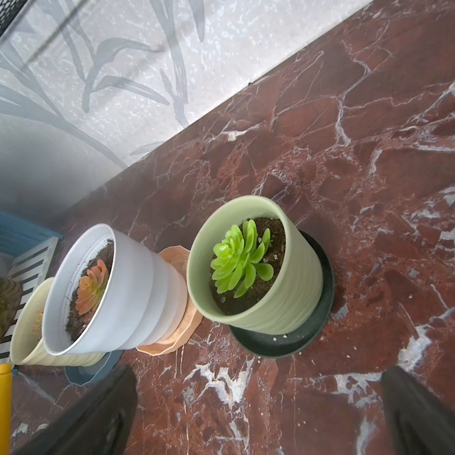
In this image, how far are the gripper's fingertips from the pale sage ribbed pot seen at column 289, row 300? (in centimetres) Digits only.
10.7
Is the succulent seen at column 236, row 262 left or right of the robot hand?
left
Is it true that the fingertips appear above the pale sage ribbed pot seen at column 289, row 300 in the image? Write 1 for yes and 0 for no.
0
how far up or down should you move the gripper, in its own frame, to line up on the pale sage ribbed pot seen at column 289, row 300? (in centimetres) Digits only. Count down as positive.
4.8
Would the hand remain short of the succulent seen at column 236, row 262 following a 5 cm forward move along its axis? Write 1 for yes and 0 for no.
1
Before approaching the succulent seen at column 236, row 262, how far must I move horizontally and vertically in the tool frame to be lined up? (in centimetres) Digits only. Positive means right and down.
[-1.9, 3.2]
